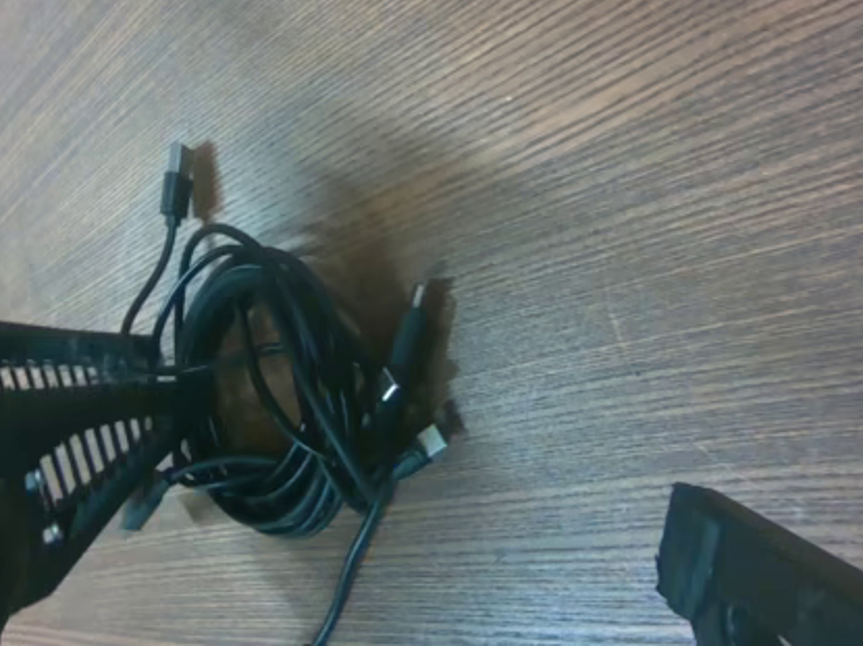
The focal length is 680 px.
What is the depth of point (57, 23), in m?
0.339
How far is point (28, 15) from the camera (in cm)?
35.8
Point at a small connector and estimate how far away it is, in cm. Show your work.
Position in the image: (177, 190)
Opposite edges: (173, 223), (182, 146)
Size in pixels = √((182 - 173)² + (223 - 146)²) = 78 px
Actual size ≈ 3.0 cm
Depth = focal length · actual size / size in pixels = 680 · 3.0 / 78 = 26.2 cm
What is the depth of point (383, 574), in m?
0.211
